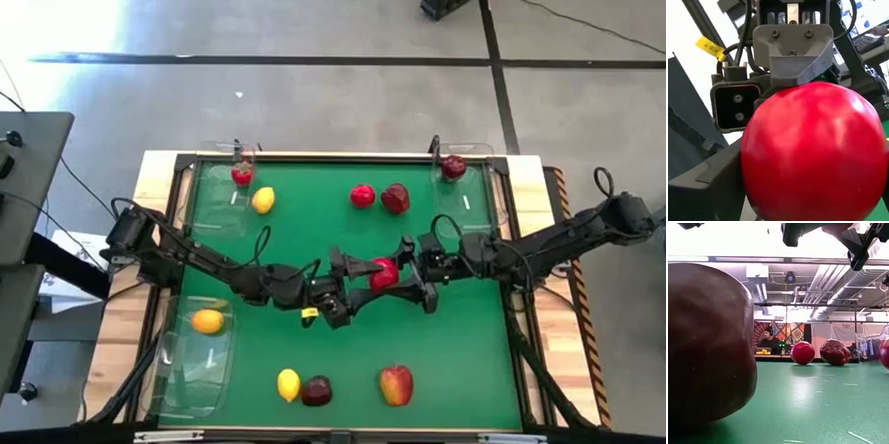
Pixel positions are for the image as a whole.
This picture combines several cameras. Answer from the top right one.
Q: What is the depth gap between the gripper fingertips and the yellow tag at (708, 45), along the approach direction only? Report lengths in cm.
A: 14.7
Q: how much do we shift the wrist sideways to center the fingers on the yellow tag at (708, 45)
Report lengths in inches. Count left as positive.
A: 4.5
